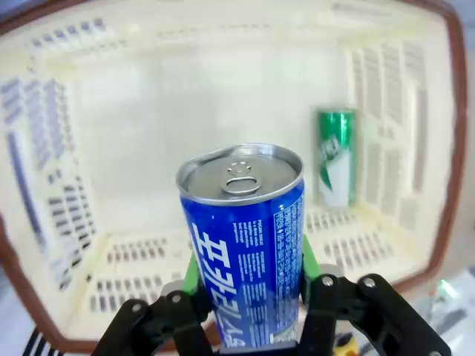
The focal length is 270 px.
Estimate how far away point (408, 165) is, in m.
0.249
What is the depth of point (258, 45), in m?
0.310
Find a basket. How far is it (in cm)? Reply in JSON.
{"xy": [208, 96], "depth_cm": 32.2}
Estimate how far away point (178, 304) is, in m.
0.097
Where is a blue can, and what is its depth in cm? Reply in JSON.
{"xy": [243, 245], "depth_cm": 9.1}
